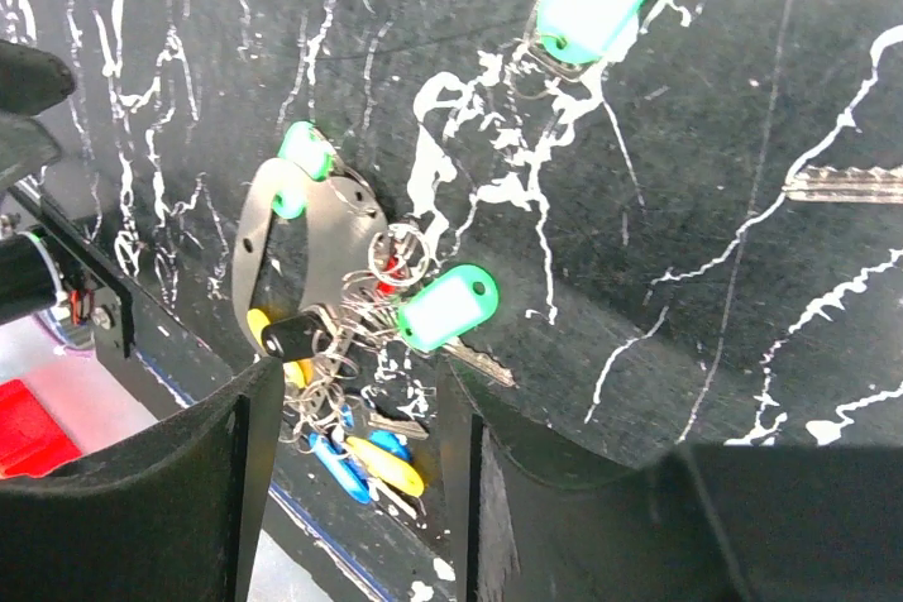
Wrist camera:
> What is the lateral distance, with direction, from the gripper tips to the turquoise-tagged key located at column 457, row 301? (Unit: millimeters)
right by 35 millimeters
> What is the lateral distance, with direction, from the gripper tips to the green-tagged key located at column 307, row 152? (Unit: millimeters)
left by 22 millimeters
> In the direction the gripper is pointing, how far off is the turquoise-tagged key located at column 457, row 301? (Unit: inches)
around 2.0 inches
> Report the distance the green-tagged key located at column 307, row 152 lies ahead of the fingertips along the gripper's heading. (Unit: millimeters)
around 110 millimeters
